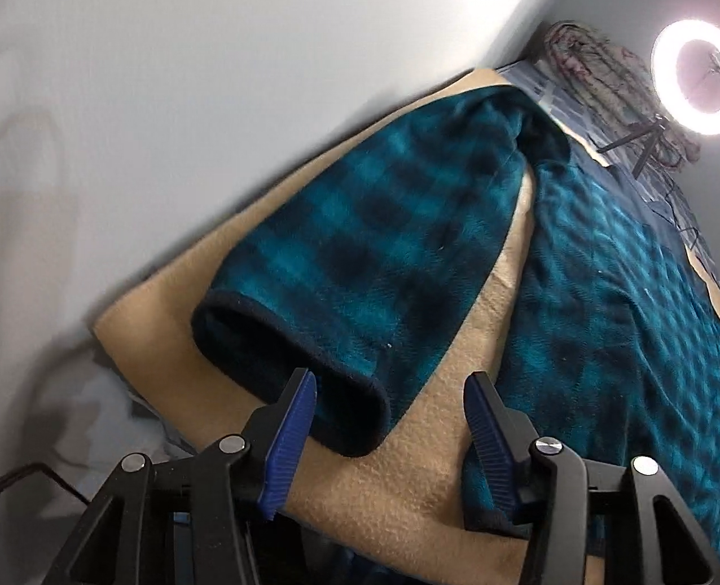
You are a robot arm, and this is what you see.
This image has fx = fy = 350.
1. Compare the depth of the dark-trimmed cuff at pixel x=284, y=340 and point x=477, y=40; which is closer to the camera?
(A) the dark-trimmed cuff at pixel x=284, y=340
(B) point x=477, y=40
A
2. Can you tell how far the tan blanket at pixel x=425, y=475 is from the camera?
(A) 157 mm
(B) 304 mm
A
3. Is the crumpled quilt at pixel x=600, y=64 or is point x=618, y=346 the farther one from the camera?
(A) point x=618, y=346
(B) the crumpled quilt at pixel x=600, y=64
B
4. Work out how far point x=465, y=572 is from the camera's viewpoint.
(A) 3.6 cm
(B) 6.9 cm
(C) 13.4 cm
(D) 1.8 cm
C
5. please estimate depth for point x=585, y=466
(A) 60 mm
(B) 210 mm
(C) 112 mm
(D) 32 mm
A
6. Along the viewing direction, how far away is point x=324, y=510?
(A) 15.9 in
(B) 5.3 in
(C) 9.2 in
B
